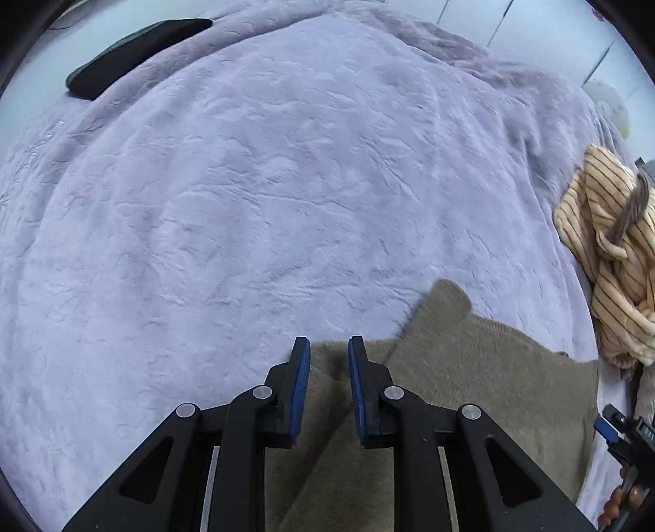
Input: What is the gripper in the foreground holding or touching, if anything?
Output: Its jaws are open over the brown fabric, and they don't appear to be gripping anything.
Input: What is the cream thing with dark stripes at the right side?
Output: A bunched-up striped cloth
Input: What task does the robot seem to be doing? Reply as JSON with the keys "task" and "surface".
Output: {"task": "handling or folding a garment", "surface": "bed or padded surface with a soft cover"}
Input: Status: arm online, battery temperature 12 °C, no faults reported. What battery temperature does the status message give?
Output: The status message gives a battery temperature of 12 °C.
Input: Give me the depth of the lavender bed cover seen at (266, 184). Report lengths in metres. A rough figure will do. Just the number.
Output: 0.18
